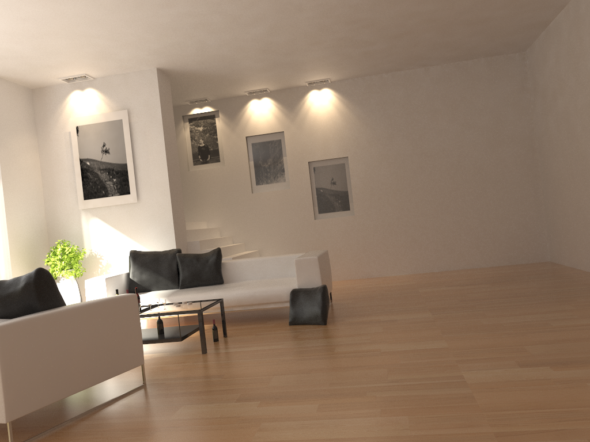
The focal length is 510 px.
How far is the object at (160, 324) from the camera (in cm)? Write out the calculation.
Edge pixels: (159, 316), (161, 335)
Actual span ≈ 19.8 cm
Span in the image = √((161 − 159)² + (335 − 316)²) = 19 px
Distance from the camera = focal length × actual span / span in the image = 510 × 19.8 / 19 = 531.5 cm
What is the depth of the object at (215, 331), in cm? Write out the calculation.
Edge pixels: (213, 319), (216, 341)
Actual span ≈ 24.6 cm
Span in the image = √((216 − 213)² + (341 − 319)²) = 22 px
Distance from the camera = focal length × actual span / span in the image = 510 × 24.6 / 22 = 570.3 cm
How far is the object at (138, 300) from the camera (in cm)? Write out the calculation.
Edge pixels: (134, 287), (140, 310)
Actual span ≈ 25.7 cm
Span in the image = √((140 − 134)² + (310 − 287)²) = 24 px
Distance from the camera = focal length × actual span / span in the image = 510 × 25.7 / 24 = 546.1 cm
